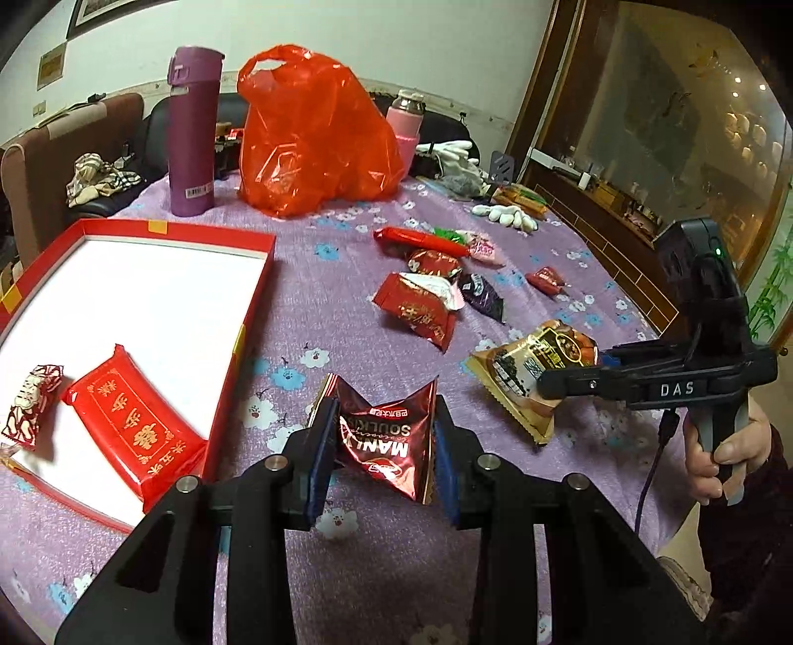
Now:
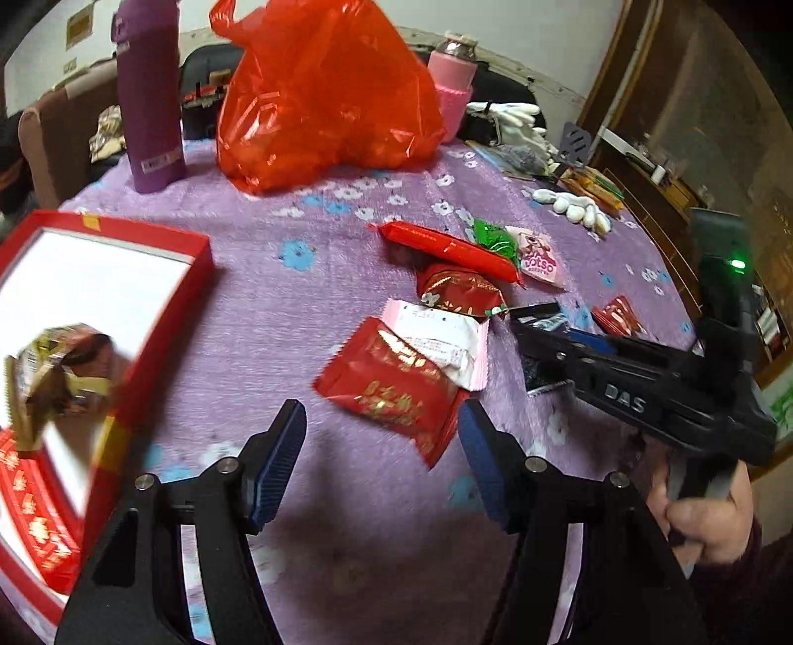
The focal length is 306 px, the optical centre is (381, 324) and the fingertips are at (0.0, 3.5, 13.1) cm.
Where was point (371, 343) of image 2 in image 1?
[396, 284]
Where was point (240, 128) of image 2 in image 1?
[266, 169]
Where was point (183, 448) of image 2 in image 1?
[285, 356]
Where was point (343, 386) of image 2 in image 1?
[388, 303]
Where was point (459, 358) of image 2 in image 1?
[445, 293]
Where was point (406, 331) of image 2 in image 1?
[413, 280]
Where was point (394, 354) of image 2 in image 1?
[411, 289]
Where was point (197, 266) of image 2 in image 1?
[269, 255]
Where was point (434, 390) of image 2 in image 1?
[438, 305]
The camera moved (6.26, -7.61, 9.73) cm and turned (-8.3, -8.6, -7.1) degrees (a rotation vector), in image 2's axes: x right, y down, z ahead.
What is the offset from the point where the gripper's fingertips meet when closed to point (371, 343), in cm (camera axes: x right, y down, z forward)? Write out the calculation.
In image 1: (396, 284)
Lens distortion: small
Without the rotation = (396, 284) rotated by (8.3, 8.6, 7.1) degrees = (452, 242)
Shift in y = 242 - 343 = -101 px
Pixels from centre = 242 - 324 = -82 px
Depth = (focal length * move down - pixels from centre * move ahead) / shift = (306 * (-7.61) - (-82) * 9.73) / (-101) = (-2328.66 - (-797.86)) / (-101) = -1530.8 / (-101) = 15.2 cm
Right of the camera = (x - centre x) * depth / focal length = (371 - 381) * 15.2 / 306 = -0.5 cm
Down from the camera = (y - centre y) * depth / focal length = (343 - 324) * 15.2 / 306 = 0.9 cm
Offset = (right, down, depth) - fingertips = (-0.5, 0.9, 15.2) - (0.0, 3.5, 13.1) = (-0.5, -2.6, 2.1) cm
Would the fingertips close on that exact spot? no
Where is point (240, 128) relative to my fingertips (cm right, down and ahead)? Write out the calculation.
In image 1: (266, 169)
Lens distortion: too large to triangulate
Estimated depth: about 21.9 cm
Right of the camera: about -13.1 cm
Down from the camera: about -18.2 cm
Offset = (right, down, depth) - fingertips = (-13.1, -18.2, 21.9) - (0.0, 3.5, 13.1) = (-13.1, -21.7, 8.8) cm
Would the fingertips close on that exact spot? no
